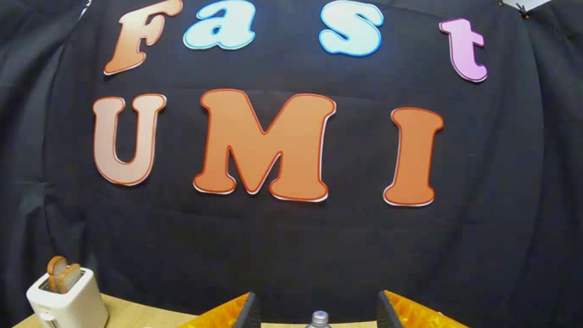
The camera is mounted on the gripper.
Q: Estimate the camera's range to point column 78, row 148.
A: Estimated at 762 mm.
Q: What depth would a depth sensor at the camera report for point column 467, row 290?
A: It's about 650 mm away.
Q: Tell me how far into the scene point column 352, row 121 sits, measured from the camera.
A: I'd estimate 692 mm.
Q: Please estimate how far point column 347, row 160 lies from point column 322, row 16.
A: Looks like 489 mm.
Q: Give me the depth of point column 316, row 80.
A: The camera is 703 mm from point column 316, row 80.
Q: Could you work out the distance between point column 352, row 121 and point column 316, row 80?
A: That's roughly 154 mm.
Q: How much distance separates the camera from point column 322, row 16?
A: I'd say 712 mm.
